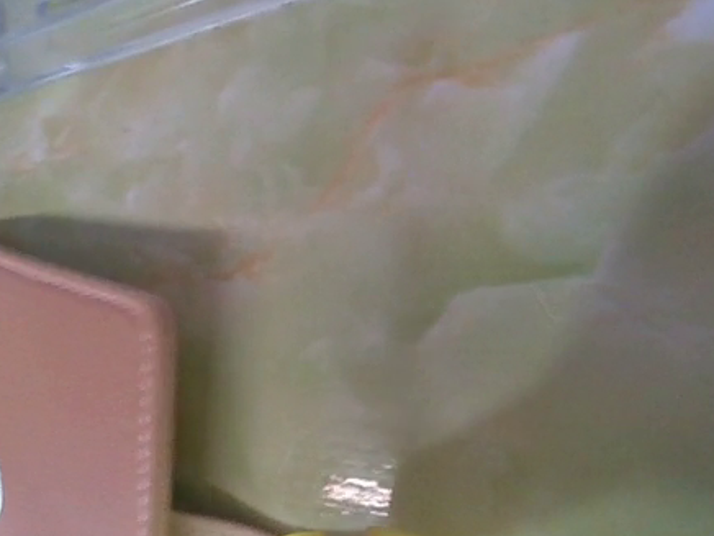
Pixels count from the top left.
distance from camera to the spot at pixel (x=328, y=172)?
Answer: about 3.8 in
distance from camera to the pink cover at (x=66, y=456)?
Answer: about 4.6 in
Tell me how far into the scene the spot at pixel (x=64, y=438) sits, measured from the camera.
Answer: about 4.6 in
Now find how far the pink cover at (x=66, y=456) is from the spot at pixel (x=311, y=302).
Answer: about 2.3 in
